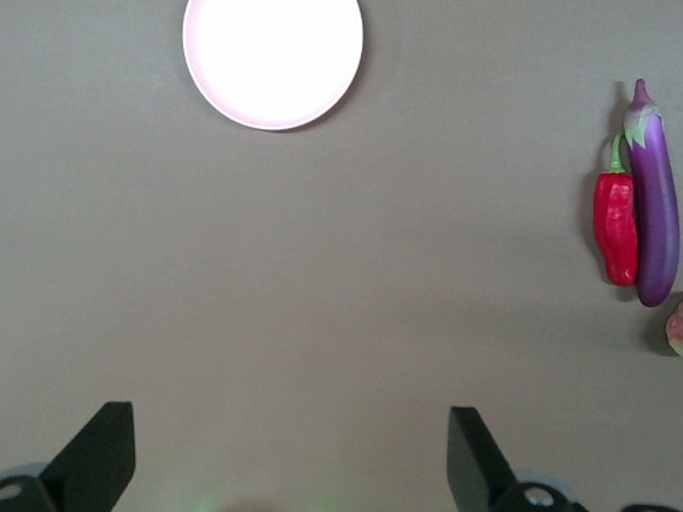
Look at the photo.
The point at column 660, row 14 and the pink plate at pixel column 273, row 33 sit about 16.6 inches from each other.
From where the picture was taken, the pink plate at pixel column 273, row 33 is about 23.0 inches away.
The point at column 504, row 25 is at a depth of 22.9 inches.
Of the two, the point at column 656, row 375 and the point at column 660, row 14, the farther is the point at column 656, row 375.
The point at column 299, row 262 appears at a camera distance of 25.4 inches.
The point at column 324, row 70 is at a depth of 23.1 inches.
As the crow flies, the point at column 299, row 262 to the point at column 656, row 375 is 17.9 inches.
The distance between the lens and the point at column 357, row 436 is 27.3 inches.
